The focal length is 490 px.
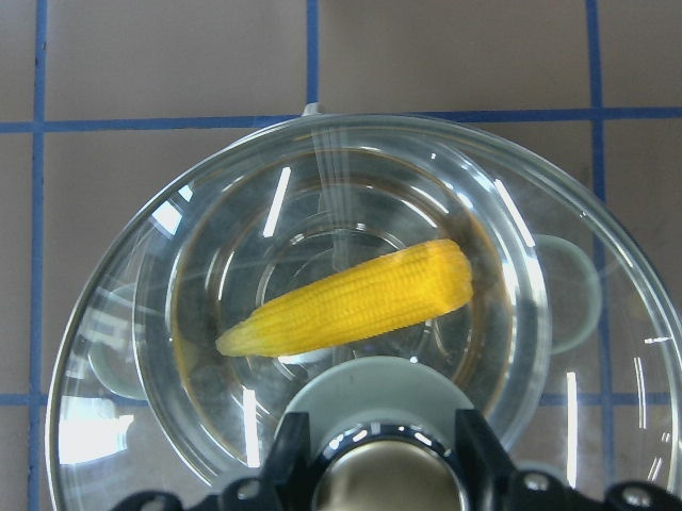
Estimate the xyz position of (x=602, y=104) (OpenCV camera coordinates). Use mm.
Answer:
(216, -125, 415)

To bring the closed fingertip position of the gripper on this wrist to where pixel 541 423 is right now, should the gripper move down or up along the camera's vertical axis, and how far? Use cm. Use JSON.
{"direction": "down", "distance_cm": 8.1}

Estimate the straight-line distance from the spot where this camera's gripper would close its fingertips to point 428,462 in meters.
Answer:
0.035

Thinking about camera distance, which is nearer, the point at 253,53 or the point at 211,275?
the point at 211,275

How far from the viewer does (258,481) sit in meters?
0.111

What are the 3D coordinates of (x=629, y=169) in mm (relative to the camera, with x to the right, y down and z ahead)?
(237, -69, 412)

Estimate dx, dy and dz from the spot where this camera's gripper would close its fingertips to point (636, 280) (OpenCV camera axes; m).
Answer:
(0.099, -0.049, 0.028)

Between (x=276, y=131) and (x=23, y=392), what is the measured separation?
37.9 centimetres

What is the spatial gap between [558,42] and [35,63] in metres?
0.458

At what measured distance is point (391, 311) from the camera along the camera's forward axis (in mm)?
266

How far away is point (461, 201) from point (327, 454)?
0.449 feet

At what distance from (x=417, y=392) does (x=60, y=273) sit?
15.22 inches

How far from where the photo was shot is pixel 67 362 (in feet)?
0.632

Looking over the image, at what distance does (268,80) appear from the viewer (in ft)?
1.400

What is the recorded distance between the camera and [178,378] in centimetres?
23.7

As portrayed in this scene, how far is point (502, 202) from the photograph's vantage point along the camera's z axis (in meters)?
0.218

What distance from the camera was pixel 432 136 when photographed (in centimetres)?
19.5

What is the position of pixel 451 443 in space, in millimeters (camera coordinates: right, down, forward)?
(30, 56, 143)

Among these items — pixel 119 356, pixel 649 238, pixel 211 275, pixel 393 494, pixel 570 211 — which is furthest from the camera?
pixel 649 238

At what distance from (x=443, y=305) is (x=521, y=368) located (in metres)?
0.050

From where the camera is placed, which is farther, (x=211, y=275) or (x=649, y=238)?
(x=649, y=238)

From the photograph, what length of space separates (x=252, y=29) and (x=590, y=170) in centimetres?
31.5

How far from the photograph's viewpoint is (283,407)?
0.255 meters

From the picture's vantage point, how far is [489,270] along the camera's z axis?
0.250 metres

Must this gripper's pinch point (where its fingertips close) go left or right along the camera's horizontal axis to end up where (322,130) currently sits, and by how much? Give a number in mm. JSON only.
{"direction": "left", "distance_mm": 21}

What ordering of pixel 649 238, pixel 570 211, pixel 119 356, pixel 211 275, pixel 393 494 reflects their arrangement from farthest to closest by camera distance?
pixel 649 238
pixel 211 275
pixel 119 356
pixel 570 211
pixel 393 494
